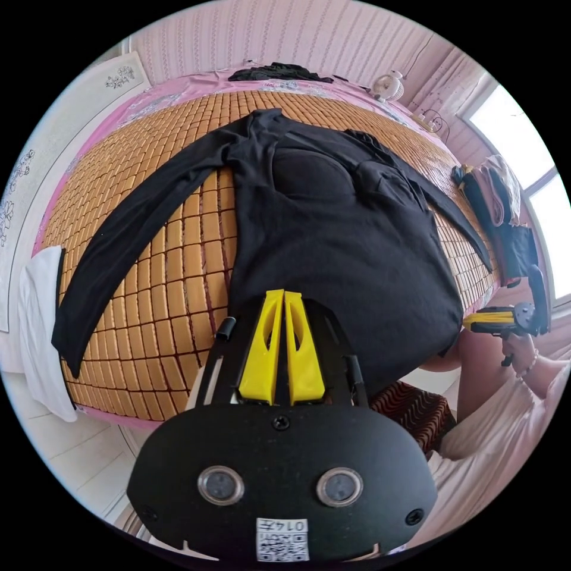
The camera's distance to the surface at 380,396 is greater than its distance to the surface at 268,228 by 18 cm.
The camera's distance to the surface at 262,143 is greater than its distance to the surface at 250,235 by 3 cm.
The camera's distance to the surface at 313,188 is greater than its distance to the surface at 146,294 by 4 cm.
The distance of the surface at 301,223 from the surface at 268,228 is about 4 cm.
By my estimate, the surface at 301,223 is 19 cm from the camera.
The straight-line distance between the surface at 250,235 and the surface at 146,294 is 14 cm.
Between the surface at 262,143 and the surface at 380,396, the distance is 63 cm.
